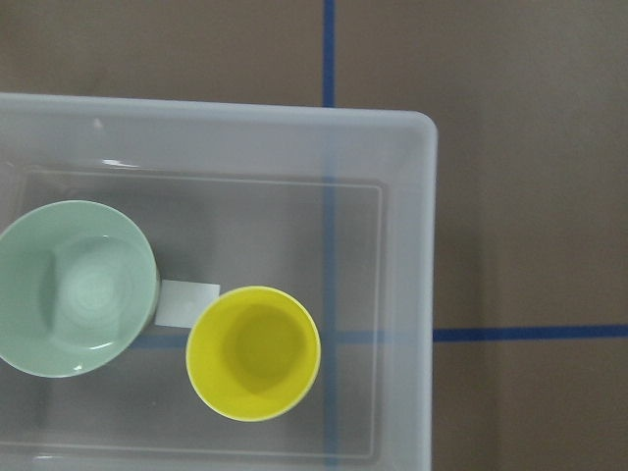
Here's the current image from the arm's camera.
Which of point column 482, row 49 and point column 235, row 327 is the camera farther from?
Given point column 482, row 49 and point column 235, row 327, the farther one from the lens is point column 482, row 49.
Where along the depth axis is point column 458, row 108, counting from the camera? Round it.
The distance between the lens and point column 458, row 108 is 39 centimeters.
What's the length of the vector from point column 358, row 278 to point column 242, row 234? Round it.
The distance of point column 358, row 278 from point column 242, row 234 is about 10 centimeters.
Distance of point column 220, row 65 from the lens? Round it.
The picture puts point column 220, row 65 at a depth of 39 centimeters.
